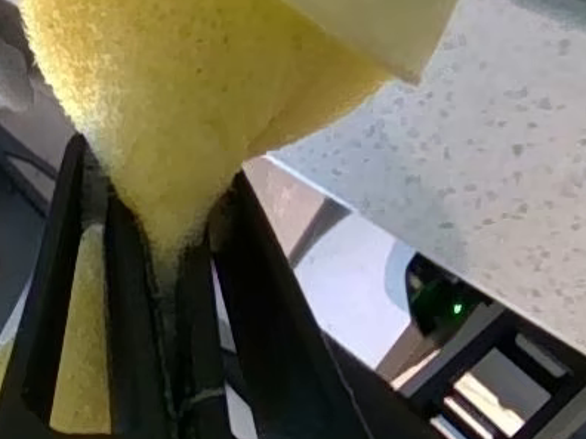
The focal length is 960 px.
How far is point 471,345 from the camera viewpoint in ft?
3.408

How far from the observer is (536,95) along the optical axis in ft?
1.043

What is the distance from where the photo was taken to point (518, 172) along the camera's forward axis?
1.085ft

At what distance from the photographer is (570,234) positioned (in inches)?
12.93

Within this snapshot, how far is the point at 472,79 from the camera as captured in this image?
0.328 meters

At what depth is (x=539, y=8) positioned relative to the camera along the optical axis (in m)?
0.309

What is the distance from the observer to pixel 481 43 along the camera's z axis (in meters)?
0.322

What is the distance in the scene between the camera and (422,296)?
1.166m

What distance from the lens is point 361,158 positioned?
14.34 inches
